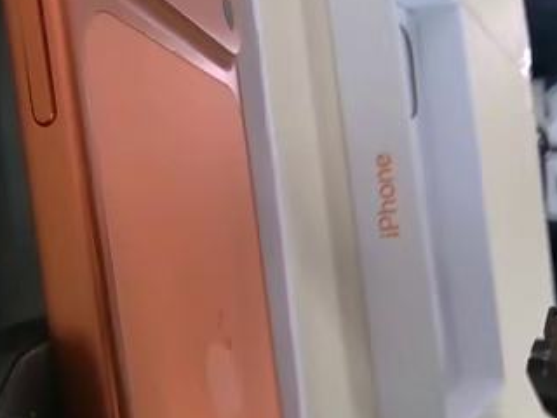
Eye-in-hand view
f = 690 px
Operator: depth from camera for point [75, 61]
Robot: Roughly 3 in from the viewpoint.
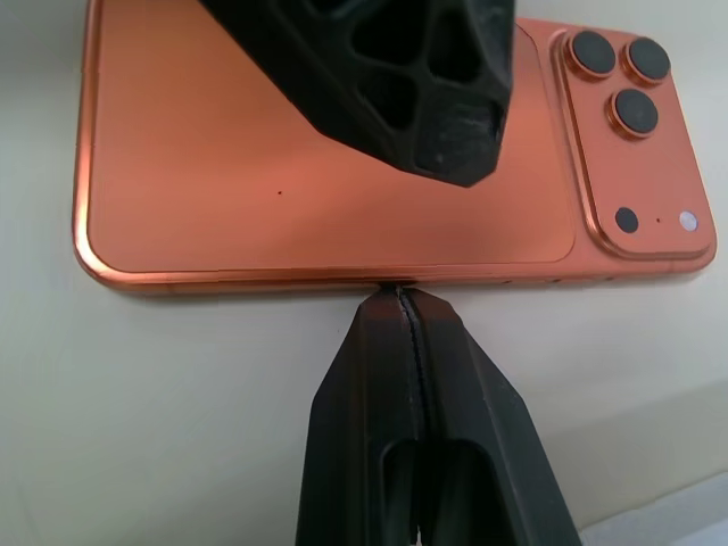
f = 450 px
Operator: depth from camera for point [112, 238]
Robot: Roughly 3 in from the viewpoint.
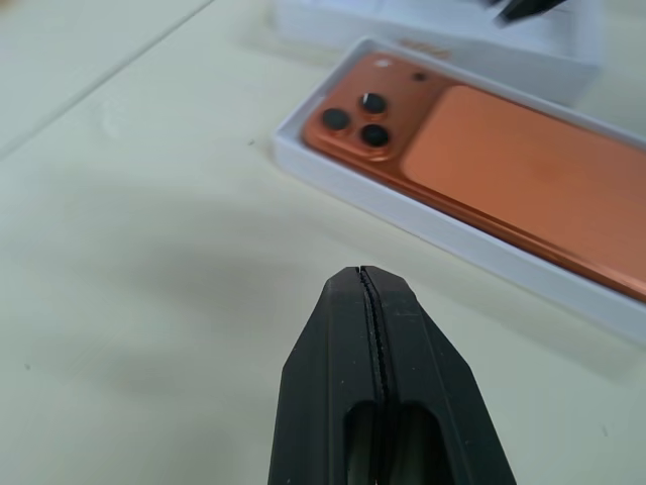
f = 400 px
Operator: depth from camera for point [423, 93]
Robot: Roughly 8 in from the viewpoint.
